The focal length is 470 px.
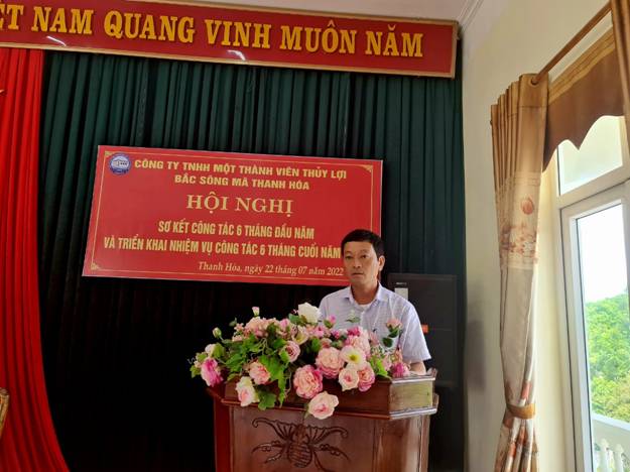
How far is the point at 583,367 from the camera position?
2148 mm

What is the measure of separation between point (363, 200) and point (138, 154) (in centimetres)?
153

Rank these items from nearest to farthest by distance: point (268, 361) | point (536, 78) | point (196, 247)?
point (268, 361)
point (536, 78)
point (196, 247)

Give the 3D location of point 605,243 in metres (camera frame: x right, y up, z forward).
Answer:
(1.25, -0.03, 2.00)

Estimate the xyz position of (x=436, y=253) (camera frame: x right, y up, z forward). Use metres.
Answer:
(0.82, -0.12, 3.14)

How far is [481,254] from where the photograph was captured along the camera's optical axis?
2861 millimetres

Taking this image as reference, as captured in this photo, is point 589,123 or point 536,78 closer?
point 589,123

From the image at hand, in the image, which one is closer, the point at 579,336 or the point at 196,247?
the point at 579,336

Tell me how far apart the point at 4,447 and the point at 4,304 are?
0.85 m

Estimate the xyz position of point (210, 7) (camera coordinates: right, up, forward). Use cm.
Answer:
(-76, 165, 336)

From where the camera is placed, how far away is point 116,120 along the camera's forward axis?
3260 mm

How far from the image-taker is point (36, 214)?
121 inches

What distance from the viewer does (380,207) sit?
3113mm

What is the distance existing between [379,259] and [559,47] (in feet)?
4.19

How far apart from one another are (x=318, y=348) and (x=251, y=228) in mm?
1971

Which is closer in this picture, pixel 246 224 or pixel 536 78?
pixel 536 78

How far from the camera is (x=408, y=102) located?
3363 millimetres

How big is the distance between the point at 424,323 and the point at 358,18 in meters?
2.23

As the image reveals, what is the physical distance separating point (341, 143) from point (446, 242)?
3.27 ft

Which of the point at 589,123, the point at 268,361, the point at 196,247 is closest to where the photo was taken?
the point at 268,361

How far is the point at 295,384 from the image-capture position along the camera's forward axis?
1.08 metres

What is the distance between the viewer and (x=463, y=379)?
295cm

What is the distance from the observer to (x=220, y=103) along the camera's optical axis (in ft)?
10.9
